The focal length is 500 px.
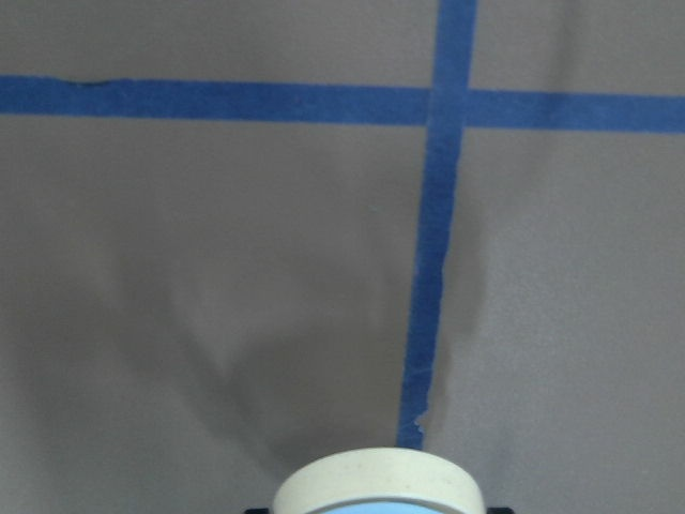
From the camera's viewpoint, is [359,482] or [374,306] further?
[374,306]

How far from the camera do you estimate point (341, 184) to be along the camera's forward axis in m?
0.140

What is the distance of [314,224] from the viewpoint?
144 millimetres

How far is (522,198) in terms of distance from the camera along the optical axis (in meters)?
0.142

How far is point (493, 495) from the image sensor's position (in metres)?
0.185

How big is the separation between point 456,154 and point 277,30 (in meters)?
0.057

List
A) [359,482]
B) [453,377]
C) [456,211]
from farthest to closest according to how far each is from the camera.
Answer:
[453,377] → [456,211] → [359,482]

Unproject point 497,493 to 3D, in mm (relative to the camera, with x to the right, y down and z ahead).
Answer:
(58, 87, 185)

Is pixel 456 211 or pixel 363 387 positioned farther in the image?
pixel 363 387

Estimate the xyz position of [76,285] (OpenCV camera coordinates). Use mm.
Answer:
(-80, 8, 150)

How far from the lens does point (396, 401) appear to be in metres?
0.167

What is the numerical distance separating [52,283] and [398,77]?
0.117 meters

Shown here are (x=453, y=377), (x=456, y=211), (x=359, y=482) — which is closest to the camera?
(x=359, y=482)

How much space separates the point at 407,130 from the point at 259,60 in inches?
1.67

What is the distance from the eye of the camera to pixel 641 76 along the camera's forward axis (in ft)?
0.426

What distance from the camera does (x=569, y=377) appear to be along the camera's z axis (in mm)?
166

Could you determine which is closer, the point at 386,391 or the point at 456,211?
the point at 456,211

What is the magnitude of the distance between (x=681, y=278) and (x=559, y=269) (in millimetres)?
39

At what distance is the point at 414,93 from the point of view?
0.429ft

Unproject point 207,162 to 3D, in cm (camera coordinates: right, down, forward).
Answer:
(-3.7, -2.7, 13.7)

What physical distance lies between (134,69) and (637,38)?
129 mm

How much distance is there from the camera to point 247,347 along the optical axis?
6.28 inches
